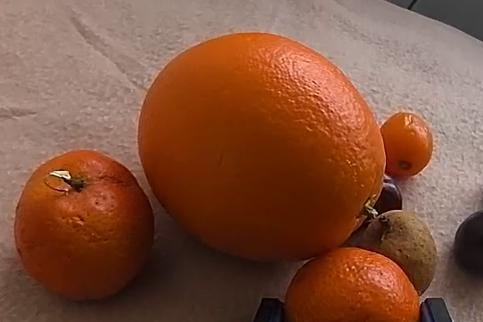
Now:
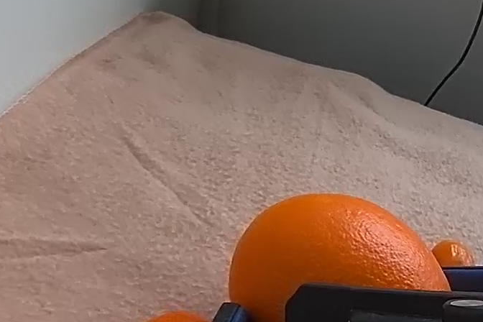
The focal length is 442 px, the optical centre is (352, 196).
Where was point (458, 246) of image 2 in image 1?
[414, 120]
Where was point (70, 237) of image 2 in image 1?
[4, 104]
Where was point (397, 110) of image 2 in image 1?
[362, 3]
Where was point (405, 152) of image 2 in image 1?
[367, 38]
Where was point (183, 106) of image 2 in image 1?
out of view
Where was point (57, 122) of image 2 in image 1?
[10, 8]
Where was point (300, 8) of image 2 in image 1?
out of view
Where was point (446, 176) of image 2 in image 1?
[410, 63]
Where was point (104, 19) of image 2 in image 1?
out of view
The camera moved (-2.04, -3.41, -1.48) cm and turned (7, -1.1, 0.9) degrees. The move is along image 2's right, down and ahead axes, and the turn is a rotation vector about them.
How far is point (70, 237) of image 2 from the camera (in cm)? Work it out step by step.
Same point in image 1: (4, 104)
Lens distortion: too large to triangulate
Depth ≈ 15.1 cm
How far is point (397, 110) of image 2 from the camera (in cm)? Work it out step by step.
Same point in image 1: (362, 3)
Lens distortion: too large to triangulate
Depth ≈ 30.2 cm
